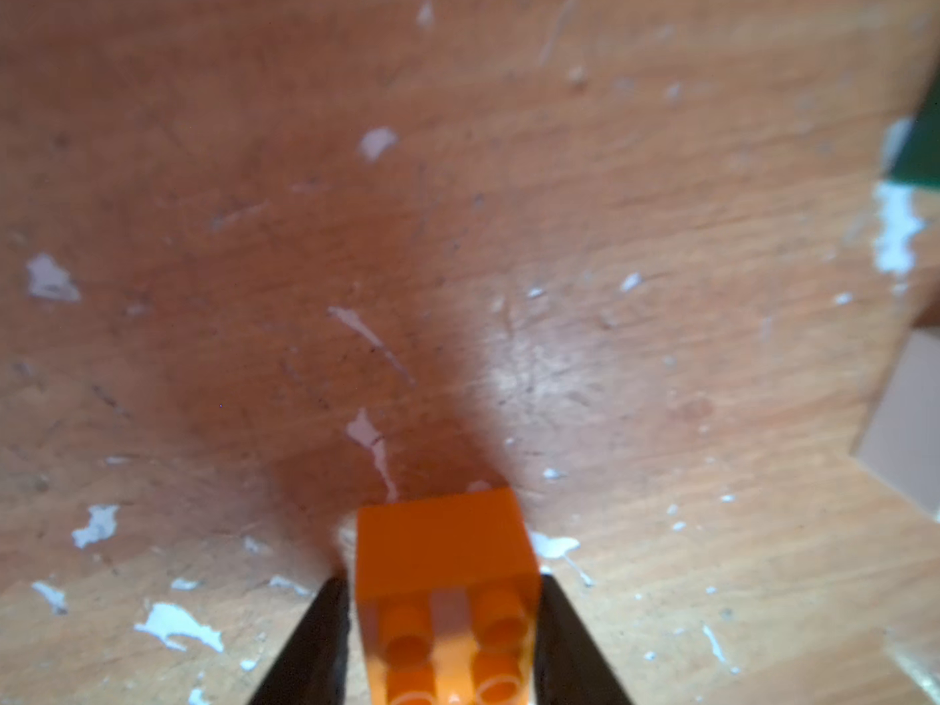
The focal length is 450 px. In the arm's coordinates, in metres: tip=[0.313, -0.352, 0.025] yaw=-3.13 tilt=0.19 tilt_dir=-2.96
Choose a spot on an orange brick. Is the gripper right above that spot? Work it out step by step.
Orange brick: at (443, 555)
Going straight down, the gripper lands at: (438, 601)
Error right in the picture ~ -0.001 m
Error up in the picture ~ 0.020 m
Picture right, in the arm's axes = (cos(yaw), sin(yaw)) = (cos(-3.13), sin(-3.13)) = (-1.000, -0.012)
Picture up, in the arm's axes = (-sin(yaw), cos(yaw)) = (0.012, -1.000)
Move = error right * picture right + error up * picture up = -0.001 * (-1.000, -0.012) + 0.020 * (0.012, -1.000) = (0.001, -0.020) m
Goal = tip + move = (0.313, -0.352) + (0.001, -0.020) = (0.314, -0.372) m
Distance to move = sqrt(0.001**2 + (-0.020)**2) = 0.02002 m
Lined up (within 0.02 m)? 0.02002 >= 0.02, so no
